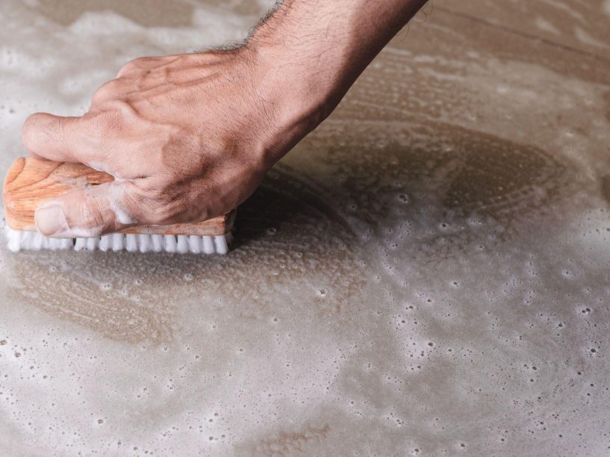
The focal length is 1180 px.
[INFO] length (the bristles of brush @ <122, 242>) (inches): 5.1
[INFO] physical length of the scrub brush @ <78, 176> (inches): 5.1
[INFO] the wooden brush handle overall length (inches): 5.0
